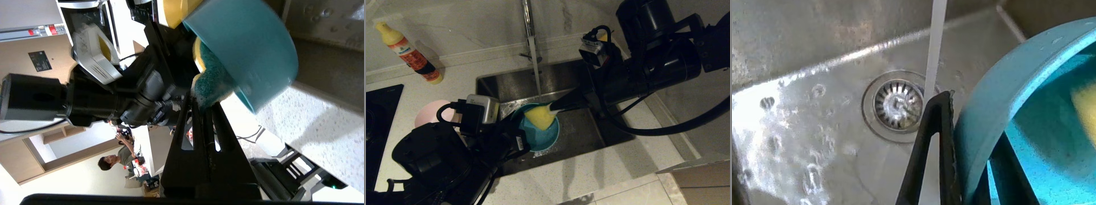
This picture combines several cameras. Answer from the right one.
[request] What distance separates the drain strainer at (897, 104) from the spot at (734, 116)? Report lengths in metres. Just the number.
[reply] 0.214
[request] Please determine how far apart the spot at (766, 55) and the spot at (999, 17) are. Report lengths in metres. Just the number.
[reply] 0.362
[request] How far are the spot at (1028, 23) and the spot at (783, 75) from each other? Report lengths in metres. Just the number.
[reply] 0.370
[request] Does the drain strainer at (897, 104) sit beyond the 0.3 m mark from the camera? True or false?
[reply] True
